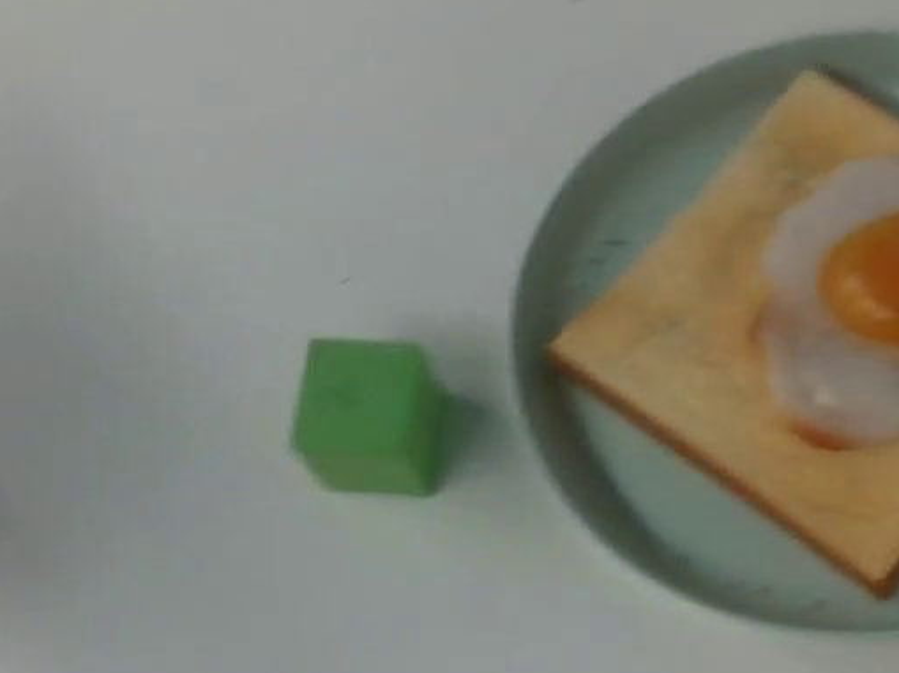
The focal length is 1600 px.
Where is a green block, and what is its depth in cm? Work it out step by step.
Position in the image: (368, 419)
Edges: (366, 492), (374, 341)
Size in the image = √((374 - 366)² + (492 - 341)²) = 151 px
Actual size ≈ 4.4 cm
Distance = focal length × actual size / size in the image = 1600 × 4.4 / 151 = 46.6 cm
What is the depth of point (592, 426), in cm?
46.6
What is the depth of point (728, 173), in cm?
46.6
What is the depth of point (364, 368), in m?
0.46
